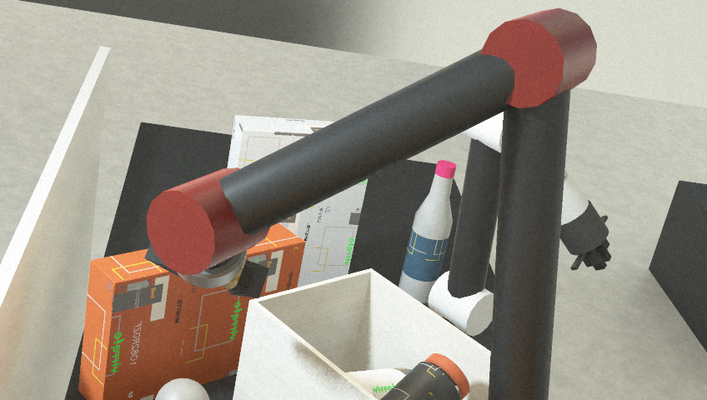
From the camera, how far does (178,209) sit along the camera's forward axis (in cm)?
80.6

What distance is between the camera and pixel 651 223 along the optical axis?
4.409 metres

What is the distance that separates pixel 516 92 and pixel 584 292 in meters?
3.004

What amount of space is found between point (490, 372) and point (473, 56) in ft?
0.923

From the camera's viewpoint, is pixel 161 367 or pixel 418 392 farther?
pixel 161 367

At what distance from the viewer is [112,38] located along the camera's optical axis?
531.6cm

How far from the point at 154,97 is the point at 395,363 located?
11.468ft

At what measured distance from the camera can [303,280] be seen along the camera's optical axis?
158.1cm

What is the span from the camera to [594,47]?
0.843 metres

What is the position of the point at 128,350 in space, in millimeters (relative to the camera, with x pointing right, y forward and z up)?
(-269, 1257, -180)

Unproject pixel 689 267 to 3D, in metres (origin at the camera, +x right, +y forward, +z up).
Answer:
(1.171, 3.663, -0.237)

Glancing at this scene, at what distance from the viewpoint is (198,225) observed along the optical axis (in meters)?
0.800

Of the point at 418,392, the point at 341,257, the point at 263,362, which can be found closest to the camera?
the point at 418,392

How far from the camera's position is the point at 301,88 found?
5156mm

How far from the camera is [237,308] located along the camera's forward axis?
135.1cm

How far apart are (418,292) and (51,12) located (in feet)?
14.290

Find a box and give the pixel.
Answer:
(169, 321)

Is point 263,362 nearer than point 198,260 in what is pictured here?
No
